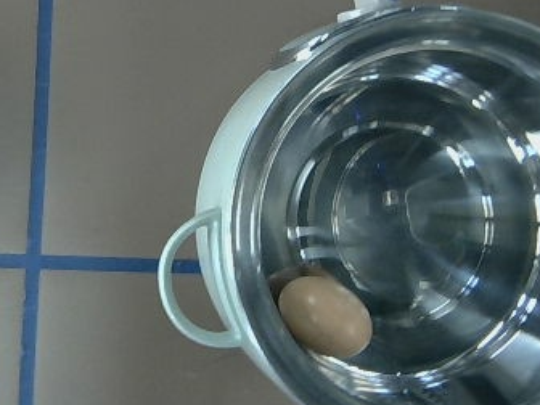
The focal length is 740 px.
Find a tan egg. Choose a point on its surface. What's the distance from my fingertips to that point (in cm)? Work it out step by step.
Where the fingertips would meet: at (216, 394), depth ≈ 16.0 cm
Tan egg: at (327, 319), depth ≈ 43.7 cm
Forward = object depth - fingertip depth = 43.7 - 16.0 = 27.7 cm
Right of the fingertips ≈ 8.6 cm
Down from the fingertips ≈ 5.6 cm
Distance = √(forward² + right² + down²) = √(27.7² + 8.6² + 5.6²) = 29.5 cm
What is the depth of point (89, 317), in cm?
50.3
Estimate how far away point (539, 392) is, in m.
0.403
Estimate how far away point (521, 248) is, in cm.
46.2
